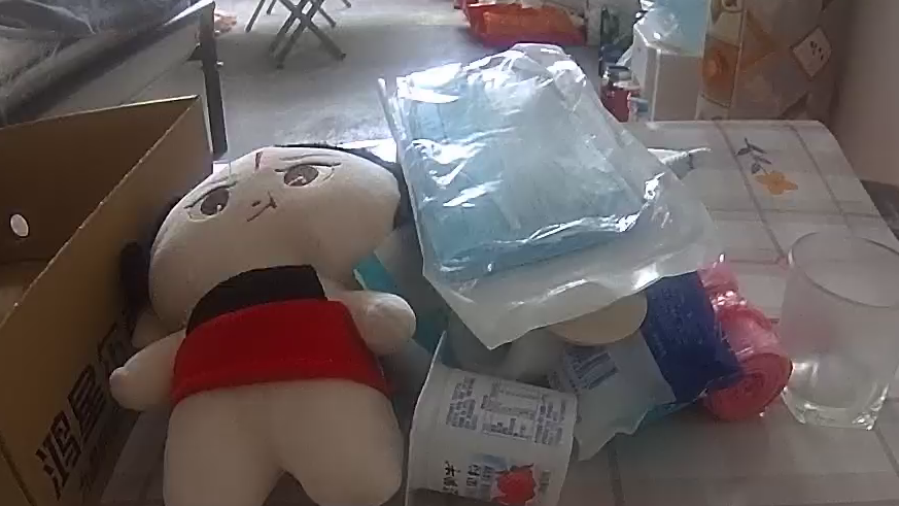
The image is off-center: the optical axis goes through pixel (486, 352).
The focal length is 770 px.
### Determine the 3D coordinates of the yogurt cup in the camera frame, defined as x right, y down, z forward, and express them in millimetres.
[-2, 34, 286]

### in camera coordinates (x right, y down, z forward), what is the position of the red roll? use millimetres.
[115, 4, 341]

